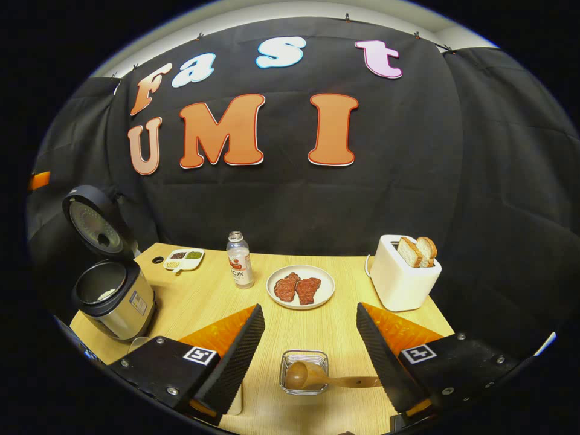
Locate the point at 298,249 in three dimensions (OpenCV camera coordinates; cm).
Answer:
(3.3, 14.2, 74.0)

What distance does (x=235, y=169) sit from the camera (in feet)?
2.107

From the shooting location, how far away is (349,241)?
2.300 feet

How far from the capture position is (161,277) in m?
0.537

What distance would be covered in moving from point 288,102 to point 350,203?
44.8 cm

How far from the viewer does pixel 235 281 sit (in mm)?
508

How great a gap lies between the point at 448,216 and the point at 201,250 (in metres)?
1.018

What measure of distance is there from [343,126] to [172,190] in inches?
27.59

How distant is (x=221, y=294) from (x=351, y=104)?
2.527 feet

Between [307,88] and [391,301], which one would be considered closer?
[391,301]

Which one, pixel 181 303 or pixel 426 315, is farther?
pixel 181 303

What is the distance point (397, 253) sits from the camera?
396 mm

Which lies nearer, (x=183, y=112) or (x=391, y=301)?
(x=391, y=301)

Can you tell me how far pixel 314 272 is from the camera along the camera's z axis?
0.570 m

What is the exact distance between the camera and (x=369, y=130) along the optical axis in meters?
0.534

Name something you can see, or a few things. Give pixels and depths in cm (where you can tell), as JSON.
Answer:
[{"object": "drink bottle", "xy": [240, 261], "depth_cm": 48.0}, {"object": "light wooden table", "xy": [338, 338], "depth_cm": 33.3}, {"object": "open rice cooker", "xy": [111, 290]}, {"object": "white toaster", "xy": [401, 281], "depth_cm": 34.5}]

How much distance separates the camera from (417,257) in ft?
1.108

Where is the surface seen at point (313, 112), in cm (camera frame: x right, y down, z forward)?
(6.6, -38.7, 53.6)
